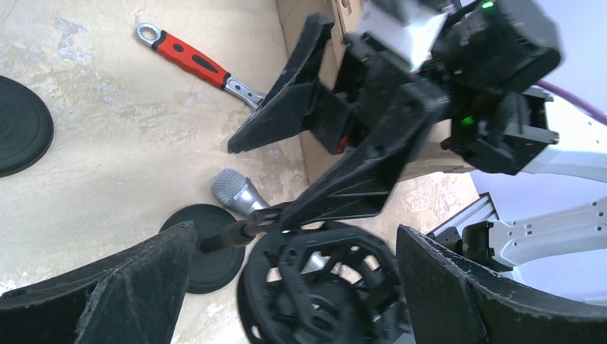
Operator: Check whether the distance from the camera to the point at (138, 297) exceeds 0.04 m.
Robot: Yes
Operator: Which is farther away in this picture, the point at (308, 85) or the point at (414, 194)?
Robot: point at (414, 194)
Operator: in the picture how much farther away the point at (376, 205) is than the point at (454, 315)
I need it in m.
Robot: 0.149
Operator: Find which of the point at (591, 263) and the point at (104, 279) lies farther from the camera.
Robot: point at (591, 263)
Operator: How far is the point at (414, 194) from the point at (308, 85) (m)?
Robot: 0.496
